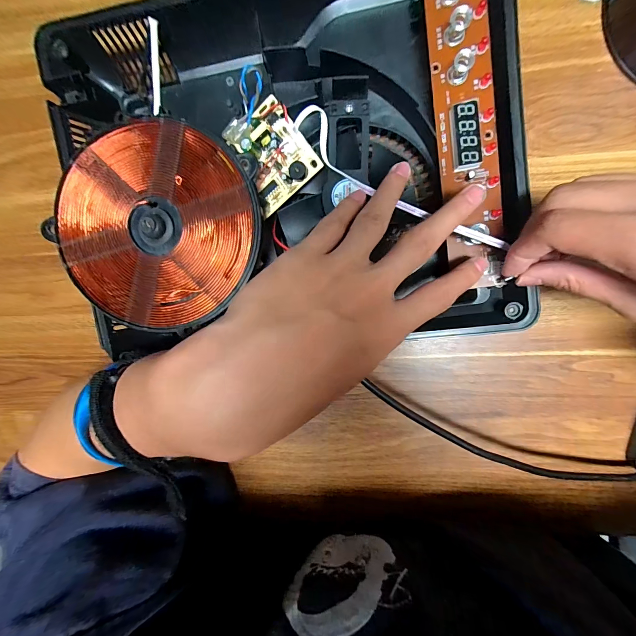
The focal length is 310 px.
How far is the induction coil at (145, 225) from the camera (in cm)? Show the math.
Edges: (160, 116), (160, 331)
Real size ≈ 16.3 cm
Size in pixels = 331 - 116 = 215 px
Depth = focal length · real size / size in pixels = 310 · 16.3 / 215 = 23.5 cm
